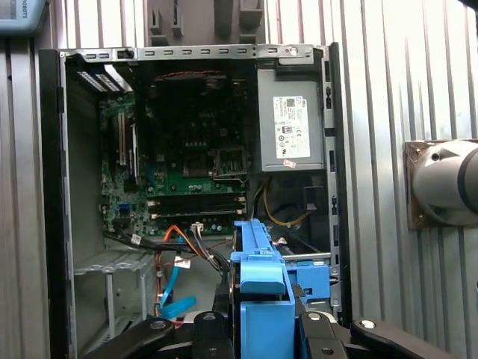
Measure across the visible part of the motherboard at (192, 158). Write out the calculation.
True size ≈ 24.5 cm
Opposite edges: (101, 160), (247, 157)
Size in the image = √((247 - 101)² + (160 - 157)²) = 146 px
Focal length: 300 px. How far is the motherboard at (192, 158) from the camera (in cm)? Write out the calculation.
Distance from the camera = focal length · true size / size in the image = 300 · 24.5 / 146 = 50.3 cm
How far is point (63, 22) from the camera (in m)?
0.517
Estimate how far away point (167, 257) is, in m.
0.458
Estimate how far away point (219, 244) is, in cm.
51.0
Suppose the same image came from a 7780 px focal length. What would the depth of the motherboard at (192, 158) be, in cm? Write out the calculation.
Distance from the camera = focal length · true size / size in the image = 7780 · 24.5 / 146 = 1305.5 cm
